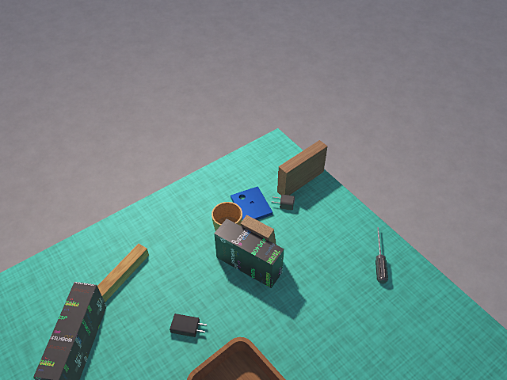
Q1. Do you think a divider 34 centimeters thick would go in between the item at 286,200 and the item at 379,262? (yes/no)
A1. No

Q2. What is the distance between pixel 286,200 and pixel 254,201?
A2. 7 centimeters

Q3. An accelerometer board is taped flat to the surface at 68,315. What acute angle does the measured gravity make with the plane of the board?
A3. 90 deg

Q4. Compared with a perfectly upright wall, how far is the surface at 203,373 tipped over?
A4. 2 deg

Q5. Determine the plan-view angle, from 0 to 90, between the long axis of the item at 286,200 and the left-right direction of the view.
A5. 11 deg

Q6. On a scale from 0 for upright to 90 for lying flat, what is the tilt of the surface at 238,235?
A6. 90 deg

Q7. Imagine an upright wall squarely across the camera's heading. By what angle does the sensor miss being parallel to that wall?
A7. 50 deg

